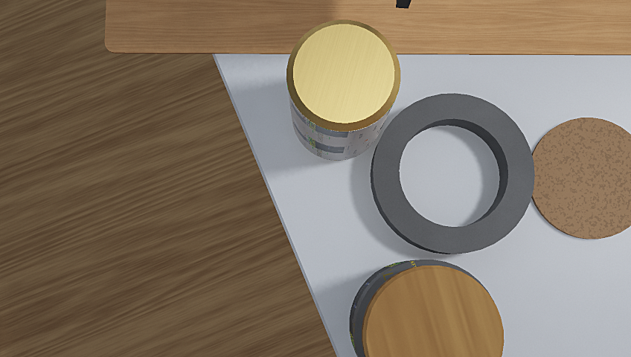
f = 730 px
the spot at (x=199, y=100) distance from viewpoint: 1.41 meters.
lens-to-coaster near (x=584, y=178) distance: 0.53 meters.
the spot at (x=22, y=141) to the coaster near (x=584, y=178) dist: 1.15 meters.
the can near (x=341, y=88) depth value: 0.41 meters.
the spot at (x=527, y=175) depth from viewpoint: 0.51 meters.
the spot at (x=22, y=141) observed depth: 1.40 meters.
